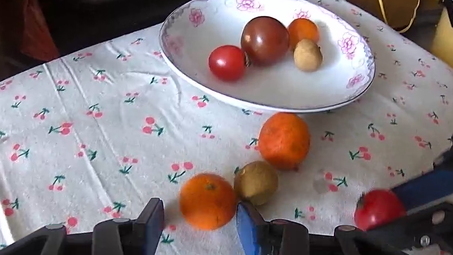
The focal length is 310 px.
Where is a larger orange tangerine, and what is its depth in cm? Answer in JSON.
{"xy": [284, 141], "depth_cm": 17.3}
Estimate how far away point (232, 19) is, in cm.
29.9
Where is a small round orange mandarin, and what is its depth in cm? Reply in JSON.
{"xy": [207, 200], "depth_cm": 15.1}
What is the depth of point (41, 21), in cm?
29.2
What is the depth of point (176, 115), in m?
0.224
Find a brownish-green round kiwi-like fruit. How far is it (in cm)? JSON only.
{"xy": [255, 182], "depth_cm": 16.1}
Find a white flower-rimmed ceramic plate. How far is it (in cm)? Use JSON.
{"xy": [354, 93], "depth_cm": 20.2}
